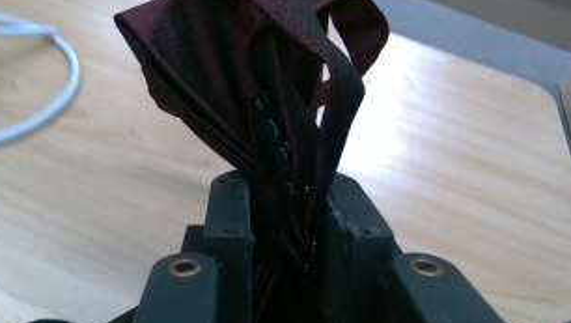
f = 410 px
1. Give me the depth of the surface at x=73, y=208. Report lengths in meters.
0.199 meters
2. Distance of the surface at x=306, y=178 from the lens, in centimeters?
9.3 centimeters
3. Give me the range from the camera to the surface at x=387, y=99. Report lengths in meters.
0.326 meters
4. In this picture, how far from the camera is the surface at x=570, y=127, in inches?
66.5 inches
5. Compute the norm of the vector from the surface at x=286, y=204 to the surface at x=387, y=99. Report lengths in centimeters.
25.3 centimeters
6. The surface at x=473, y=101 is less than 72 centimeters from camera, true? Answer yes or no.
Yes
